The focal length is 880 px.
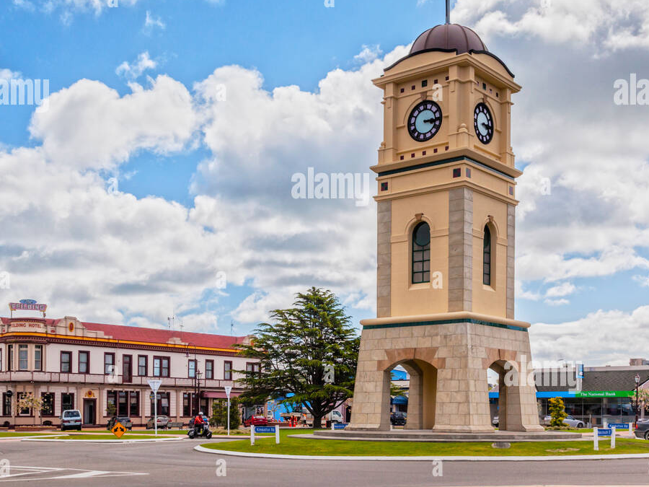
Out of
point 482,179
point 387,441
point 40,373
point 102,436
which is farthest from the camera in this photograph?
point 40,373

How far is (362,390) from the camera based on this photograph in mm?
38824

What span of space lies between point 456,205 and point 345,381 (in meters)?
20.5

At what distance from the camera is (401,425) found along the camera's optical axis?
69.7 meters

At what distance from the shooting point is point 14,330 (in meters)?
75.3

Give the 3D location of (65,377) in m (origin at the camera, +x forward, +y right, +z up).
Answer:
(76.47, -22.26, -11.51)

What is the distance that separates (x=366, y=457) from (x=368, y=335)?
12.3 metres

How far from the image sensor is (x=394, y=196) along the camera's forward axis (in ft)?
134

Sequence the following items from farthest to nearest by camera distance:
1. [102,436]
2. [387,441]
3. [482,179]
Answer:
[102,436]
[482,179]
[387,441]

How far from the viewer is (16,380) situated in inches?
2901

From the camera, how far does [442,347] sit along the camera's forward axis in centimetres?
3697

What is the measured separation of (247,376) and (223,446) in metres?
26.6

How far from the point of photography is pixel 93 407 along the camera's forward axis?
7929 cm

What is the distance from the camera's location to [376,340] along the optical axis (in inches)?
1543

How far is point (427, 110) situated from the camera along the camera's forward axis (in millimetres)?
40917

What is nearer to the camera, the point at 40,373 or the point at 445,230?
the point at 445,230

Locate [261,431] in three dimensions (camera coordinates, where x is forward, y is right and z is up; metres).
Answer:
(52.58, -3.72, -11.06)

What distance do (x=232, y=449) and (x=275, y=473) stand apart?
35.9ft

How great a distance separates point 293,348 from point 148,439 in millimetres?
12608

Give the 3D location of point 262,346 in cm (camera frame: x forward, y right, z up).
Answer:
(5668, -397, -657)

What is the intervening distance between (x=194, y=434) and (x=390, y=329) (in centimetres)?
1266

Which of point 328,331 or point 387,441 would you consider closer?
point 387,441

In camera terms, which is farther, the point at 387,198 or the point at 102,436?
the point at 102,436
